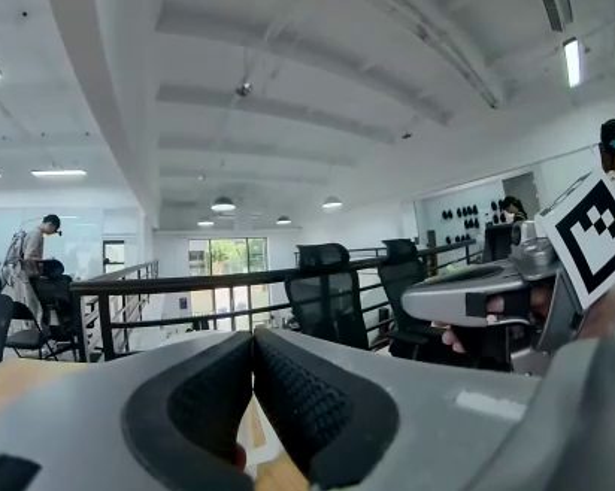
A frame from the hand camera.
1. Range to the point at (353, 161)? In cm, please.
599.5 cm
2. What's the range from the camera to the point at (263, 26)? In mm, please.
1803 mm
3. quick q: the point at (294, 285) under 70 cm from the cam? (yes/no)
No
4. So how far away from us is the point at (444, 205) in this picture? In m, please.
6.137 m
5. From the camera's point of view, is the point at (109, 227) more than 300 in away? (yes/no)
No
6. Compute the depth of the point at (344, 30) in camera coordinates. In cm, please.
200.7 cm
